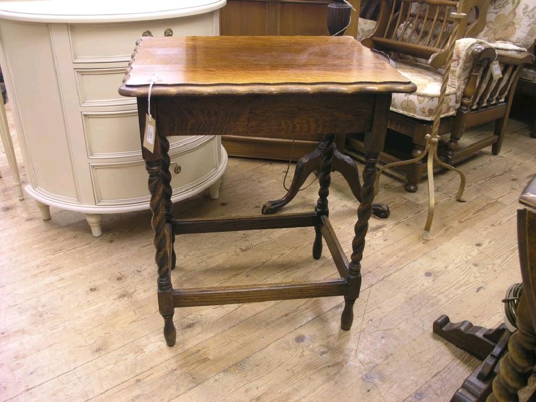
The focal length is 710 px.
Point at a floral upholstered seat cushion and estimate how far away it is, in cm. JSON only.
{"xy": [423, 92], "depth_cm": 267.1}
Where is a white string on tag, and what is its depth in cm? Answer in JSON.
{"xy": [149, 95], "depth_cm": 171.5}
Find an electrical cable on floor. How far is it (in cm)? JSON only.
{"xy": [512, 304], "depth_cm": 179.2}
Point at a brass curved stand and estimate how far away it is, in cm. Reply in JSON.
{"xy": [436, 136], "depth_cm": 257.1}
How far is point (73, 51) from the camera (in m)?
2.142
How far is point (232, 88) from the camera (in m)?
1.733
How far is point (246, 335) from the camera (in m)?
2.091
